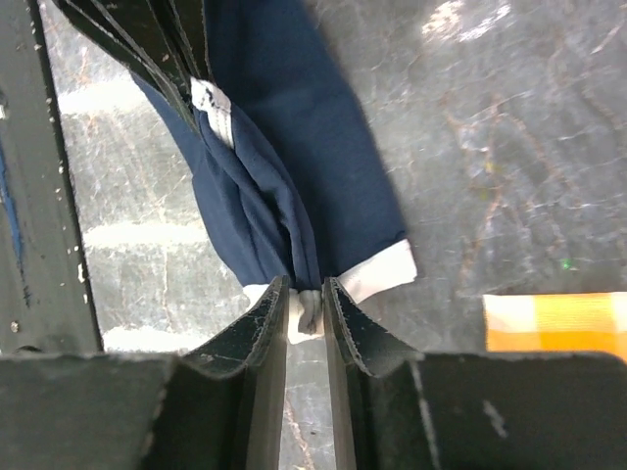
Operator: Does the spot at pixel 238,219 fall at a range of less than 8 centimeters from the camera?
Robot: No
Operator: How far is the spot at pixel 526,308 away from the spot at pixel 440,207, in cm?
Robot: 5.5
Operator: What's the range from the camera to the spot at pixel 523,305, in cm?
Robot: 15.6
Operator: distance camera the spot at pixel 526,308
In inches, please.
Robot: 6.1
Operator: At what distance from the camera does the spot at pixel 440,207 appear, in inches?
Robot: 6.6
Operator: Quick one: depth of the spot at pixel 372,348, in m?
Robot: 0.083
